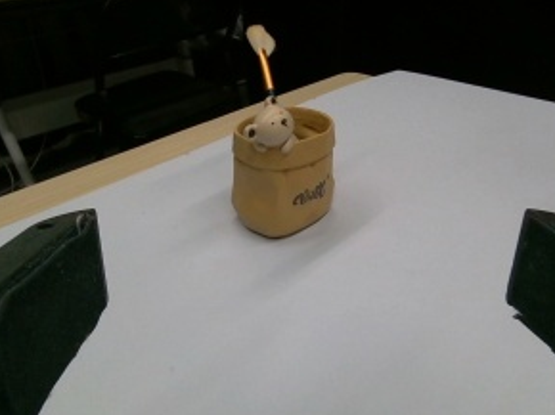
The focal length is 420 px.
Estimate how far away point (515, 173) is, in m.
0.390
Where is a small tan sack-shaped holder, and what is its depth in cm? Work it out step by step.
Location: (282, 180)
Edge pixels: (234, 172), (332, 172)
Size in the image = 332 - 234 = 98 px
Physical size ~ 7.5 cm
Distance = focal length * physical size / size in the image = 420 * 7.5 / 98 = 32.1 cm
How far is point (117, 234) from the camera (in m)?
0.341
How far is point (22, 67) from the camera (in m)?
1.498
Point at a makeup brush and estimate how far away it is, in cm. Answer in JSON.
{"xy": [261, 41], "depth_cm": 33.6}
